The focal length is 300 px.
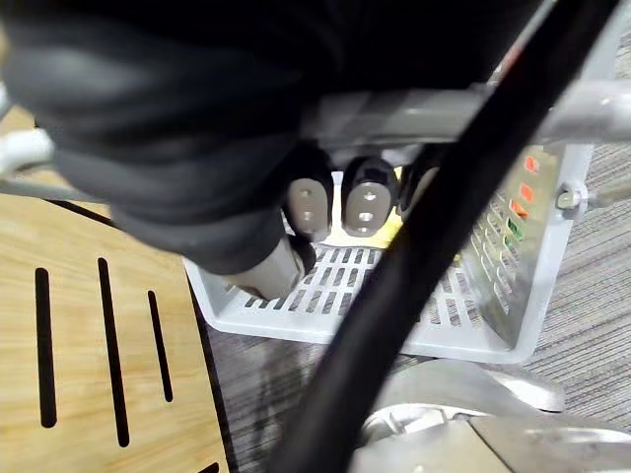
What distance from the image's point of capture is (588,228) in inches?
22.41

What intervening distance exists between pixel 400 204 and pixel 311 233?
0.030 m

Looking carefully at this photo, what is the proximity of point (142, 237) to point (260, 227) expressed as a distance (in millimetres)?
27

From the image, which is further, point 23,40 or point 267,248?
point 267,248

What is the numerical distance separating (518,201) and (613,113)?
0.663ft

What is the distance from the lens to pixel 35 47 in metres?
0.039

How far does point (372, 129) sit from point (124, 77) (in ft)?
0.163

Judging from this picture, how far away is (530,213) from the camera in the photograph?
0.224 m

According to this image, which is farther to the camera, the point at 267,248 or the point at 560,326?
the point at 560,326

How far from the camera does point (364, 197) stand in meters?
0.086

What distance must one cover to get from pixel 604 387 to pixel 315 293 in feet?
2.026

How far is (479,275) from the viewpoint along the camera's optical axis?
299mm

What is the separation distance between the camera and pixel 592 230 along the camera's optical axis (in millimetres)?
567

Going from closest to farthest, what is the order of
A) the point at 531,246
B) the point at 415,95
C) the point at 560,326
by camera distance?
the point at 415,95
the point at 531,246
the point at 560,326

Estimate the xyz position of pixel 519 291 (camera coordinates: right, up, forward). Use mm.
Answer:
(177, -36, 248)

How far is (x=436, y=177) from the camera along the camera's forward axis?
63mm

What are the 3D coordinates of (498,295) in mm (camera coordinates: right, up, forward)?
(176, -43, 274)

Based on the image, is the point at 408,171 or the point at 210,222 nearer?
the point at 210,222

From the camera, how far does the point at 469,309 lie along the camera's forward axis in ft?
0.985

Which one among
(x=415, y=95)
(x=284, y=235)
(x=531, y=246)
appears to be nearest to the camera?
(x=415, y=95)

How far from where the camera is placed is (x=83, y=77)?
0.042m

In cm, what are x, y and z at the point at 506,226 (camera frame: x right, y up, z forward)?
(17.0, 1.9, 25.4)

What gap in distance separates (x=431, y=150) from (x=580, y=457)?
161 millimetres
